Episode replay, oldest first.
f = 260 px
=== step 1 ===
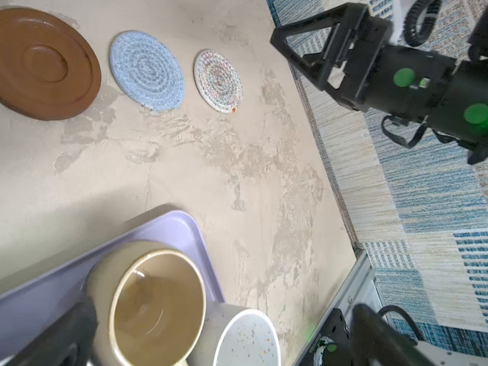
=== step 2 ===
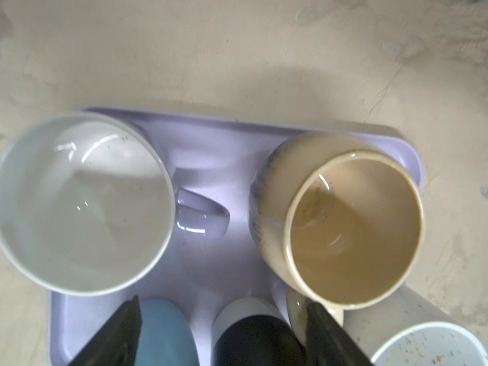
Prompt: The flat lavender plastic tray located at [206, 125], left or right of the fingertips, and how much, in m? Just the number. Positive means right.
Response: -0.010

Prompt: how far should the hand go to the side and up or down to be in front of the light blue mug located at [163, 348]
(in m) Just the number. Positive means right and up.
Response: [-0.036, -0.083]

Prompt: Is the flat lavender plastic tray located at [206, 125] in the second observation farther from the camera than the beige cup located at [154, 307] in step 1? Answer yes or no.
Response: No.

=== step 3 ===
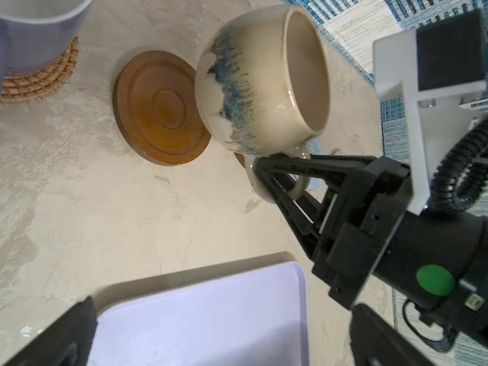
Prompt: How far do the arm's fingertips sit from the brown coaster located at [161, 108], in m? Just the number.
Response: 0.208

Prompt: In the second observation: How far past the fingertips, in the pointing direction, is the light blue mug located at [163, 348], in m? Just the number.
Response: 0.041

